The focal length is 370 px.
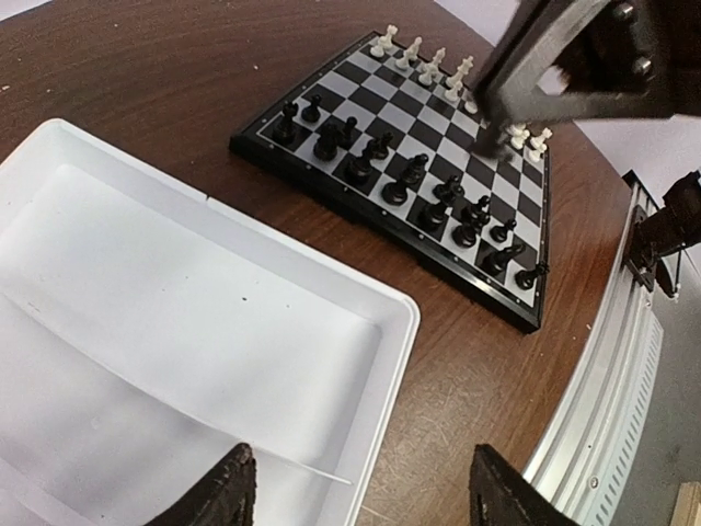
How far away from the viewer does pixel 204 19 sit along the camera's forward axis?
32.3 cm

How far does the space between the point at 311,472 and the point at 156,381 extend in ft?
0.32

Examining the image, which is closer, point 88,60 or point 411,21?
point 88,60

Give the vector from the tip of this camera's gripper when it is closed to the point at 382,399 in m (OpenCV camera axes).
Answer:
(0.010, 0.011, 0.088)

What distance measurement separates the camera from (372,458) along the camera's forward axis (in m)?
0.16

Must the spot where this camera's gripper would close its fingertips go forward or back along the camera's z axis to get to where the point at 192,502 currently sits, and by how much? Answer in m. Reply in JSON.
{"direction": "back", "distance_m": 0.032}

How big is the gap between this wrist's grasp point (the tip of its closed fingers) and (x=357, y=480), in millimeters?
75

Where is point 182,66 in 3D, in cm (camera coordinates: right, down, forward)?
(-16.6, -19.3, 27.9)

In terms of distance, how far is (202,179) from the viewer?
0.24 meters

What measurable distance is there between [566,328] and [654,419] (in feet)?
0.60

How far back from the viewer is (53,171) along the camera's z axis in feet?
0.62

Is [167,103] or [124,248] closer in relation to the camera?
[124,248]

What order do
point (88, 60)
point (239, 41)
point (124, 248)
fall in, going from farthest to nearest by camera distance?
point (239, 41), point (88, 60), point (124, 248)

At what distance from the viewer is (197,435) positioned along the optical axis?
6.54 inches

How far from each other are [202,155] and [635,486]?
1.621 feet

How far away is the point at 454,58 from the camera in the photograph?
1.569ft

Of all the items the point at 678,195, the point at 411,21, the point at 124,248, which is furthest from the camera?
the point at 411,21

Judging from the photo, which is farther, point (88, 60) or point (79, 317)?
point (88, 60)

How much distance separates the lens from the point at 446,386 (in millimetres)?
236

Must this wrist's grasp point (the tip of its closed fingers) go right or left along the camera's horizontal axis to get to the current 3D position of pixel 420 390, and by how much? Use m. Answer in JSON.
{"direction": "right", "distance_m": 0.038}

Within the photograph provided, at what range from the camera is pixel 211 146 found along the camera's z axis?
0.826 feet

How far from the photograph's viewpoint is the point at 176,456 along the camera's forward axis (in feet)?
0.52

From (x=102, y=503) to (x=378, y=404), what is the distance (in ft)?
0.51

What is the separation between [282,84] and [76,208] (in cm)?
21.4

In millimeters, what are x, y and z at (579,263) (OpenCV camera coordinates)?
(245, -11, 362)

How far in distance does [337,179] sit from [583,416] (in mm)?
288

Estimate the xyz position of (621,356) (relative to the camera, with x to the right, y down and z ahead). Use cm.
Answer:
(28.2, 8.9, 32.3)
